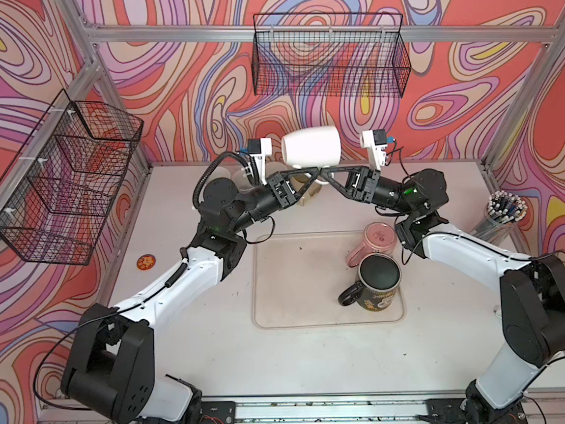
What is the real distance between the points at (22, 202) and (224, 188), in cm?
40.9
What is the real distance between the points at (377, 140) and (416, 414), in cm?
58.6
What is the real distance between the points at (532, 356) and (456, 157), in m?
0.894
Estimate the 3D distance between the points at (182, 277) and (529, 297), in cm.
48.1
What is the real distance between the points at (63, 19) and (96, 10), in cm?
7.6
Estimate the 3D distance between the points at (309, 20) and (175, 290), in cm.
73.7
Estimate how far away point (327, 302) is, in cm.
91.8
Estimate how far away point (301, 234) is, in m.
1.036
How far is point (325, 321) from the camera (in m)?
0.882
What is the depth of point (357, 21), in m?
0.922
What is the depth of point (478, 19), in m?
0.919
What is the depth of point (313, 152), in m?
0.685
